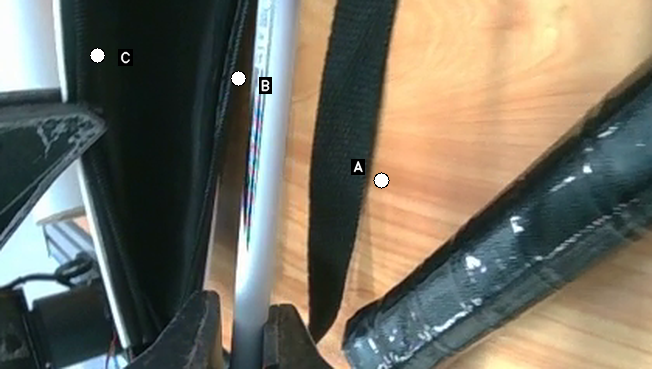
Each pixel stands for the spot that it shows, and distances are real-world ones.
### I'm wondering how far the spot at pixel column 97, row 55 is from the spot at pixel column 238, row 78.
around 0.057 metres

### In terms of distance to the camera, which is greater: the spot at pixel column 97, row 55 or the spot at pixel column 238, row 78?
the spot at pixel column 238, row 78

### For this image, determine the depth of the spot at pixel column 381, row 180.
around 0.217 metres

